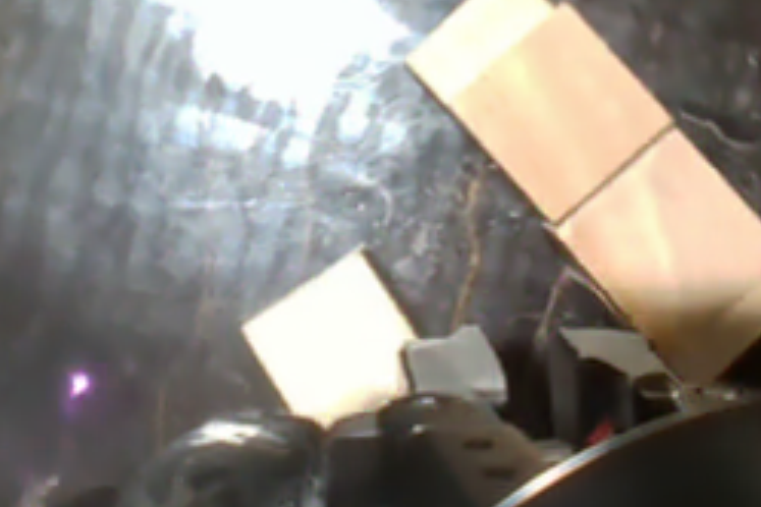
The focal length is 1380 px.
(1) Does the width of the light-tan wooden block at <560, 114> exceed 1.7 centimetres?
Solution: Yes
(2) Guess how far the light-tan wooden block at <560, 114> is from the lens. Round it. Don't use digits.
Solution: Twenty-six centimetres
